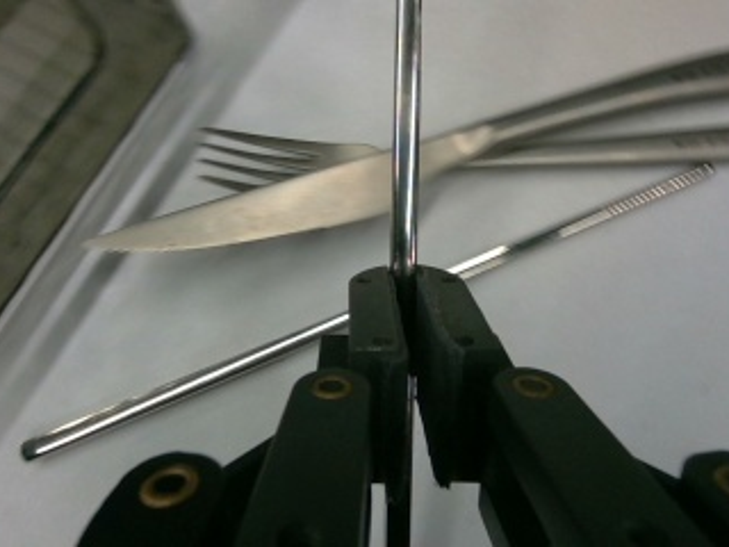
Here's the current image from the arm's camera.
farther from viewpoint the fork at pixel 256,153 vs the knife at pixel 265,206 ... fork
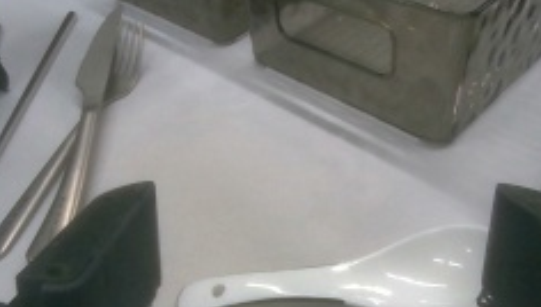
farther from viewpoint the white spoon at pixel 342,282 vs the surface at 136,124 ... surface at 136,124
